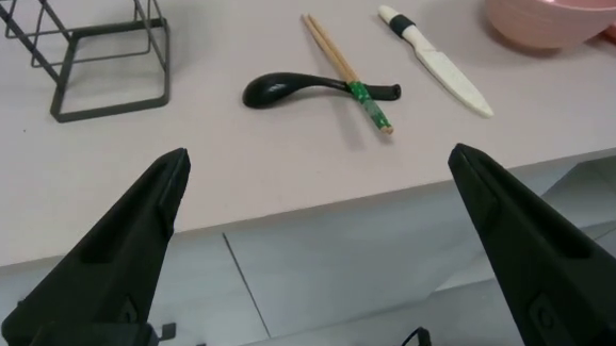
farther target (the surface at [576, 253], the spoon at [277, 87]):
The spoon at [277, 87].
viewer distance to the surface at [503, 66]:
39.6 cm.
the surface at [431, 312] depth:
96.3 cm.
